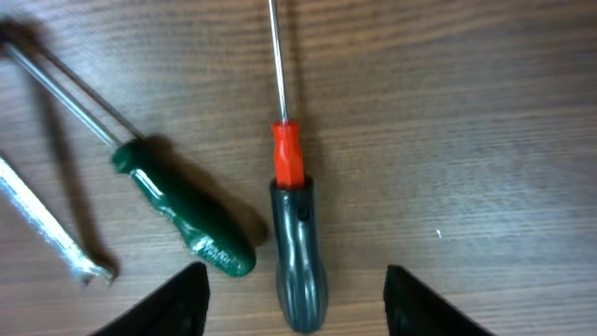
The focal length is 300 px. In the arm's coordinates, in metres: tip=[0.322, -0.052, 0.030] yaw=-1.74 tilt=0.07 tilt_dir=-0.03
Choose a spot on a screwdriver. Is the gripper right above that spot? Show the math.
Screwdriver: at (301, 279)
Spot straight below the gripper: (296, 238)
Error right in the image ≈ 0.002 m
Error up in the image ≈ -0.019 m
Image right, in the arm's axes = (cos(yaw), sin(yaw)) = (cos(-1.74), sin(-1.74)) = (-0.168, -0.986)
Image up, in the arm's axes = (-sin(yaw), cos(yaw)) = (0.986, -0.168)
Move = error right * image right + error up * image up = 0.002 * (-0.168, -0.986) + (-0.019) * (0.986, -0.168) = (-0.019, 0.001) m
New position = tip + move = (0.322, -0.052) + (-0.019, 0.001) = (0.303, -0.051) m
Distance to move = sqrt((-0.019)^2 + 0.001^2) = 0.019 m
Lined up (within 0.02 m)? 0.019 < 0.02, so yes
